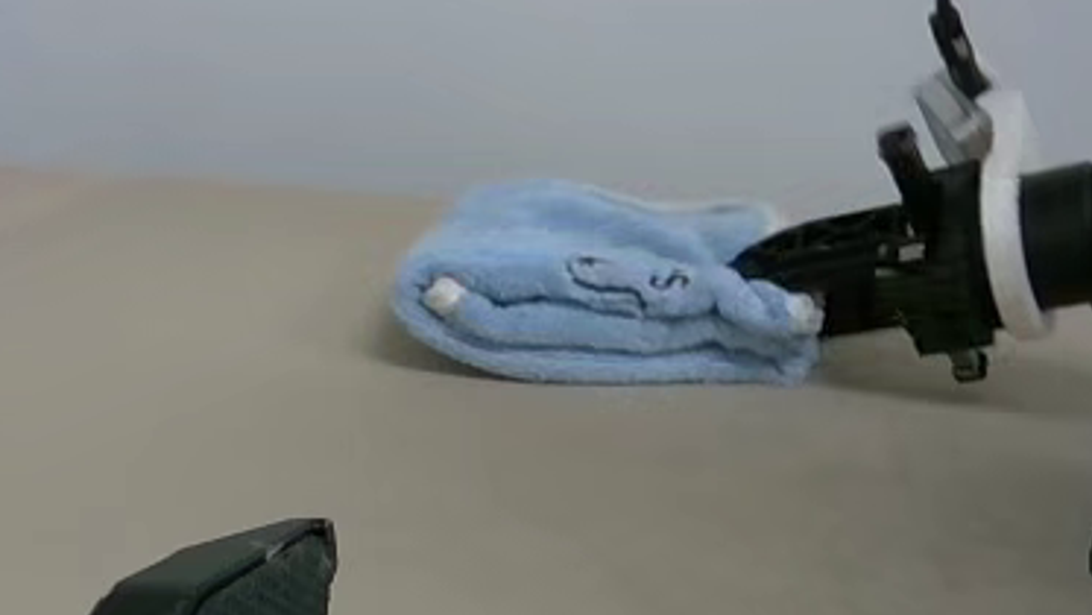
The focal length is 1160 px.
The true width of the towel is 13.4 cm.
The estimated depth of the towel from the camera is 40.8 cm.
